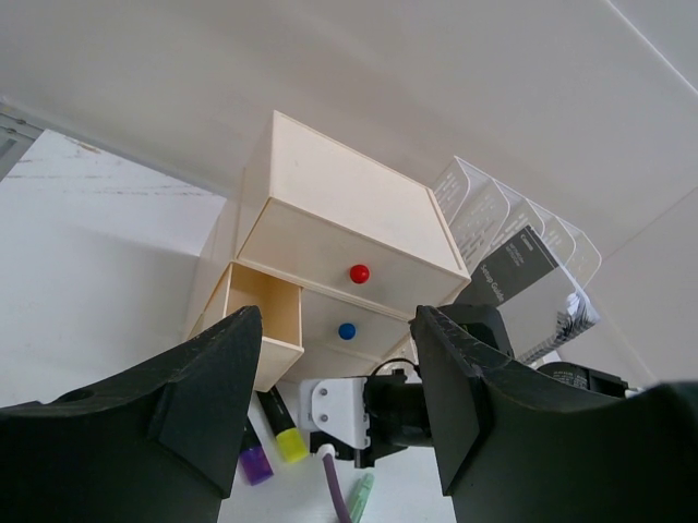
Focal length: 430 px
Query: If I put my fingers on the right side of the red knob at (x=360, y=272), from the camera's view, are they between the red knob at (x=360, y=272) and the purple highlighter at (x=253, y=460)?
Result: No
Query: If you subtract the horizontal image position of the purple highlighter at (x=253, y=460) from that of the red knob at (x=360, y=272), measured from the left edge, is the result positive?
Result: Yes
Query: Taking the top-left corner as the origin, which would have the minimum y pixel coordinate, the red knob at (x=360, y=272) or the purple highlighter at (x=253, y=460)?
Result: The red knob
